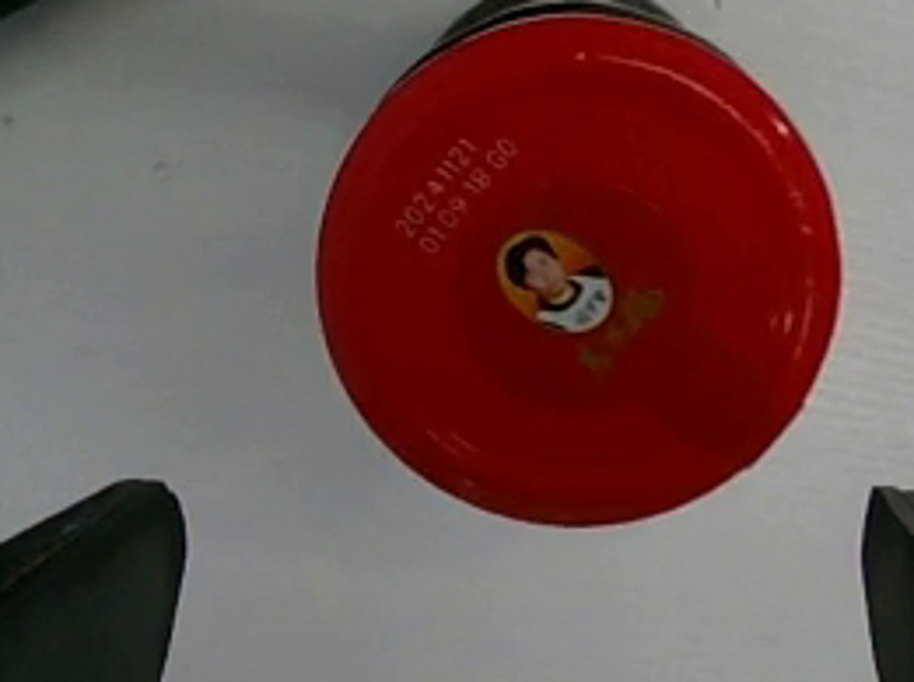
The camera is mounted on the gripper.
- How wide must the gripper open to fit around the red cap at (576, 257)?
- Somewhere near 64 mm.
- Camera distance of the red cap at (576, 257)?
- Its depth is about 169 mm.
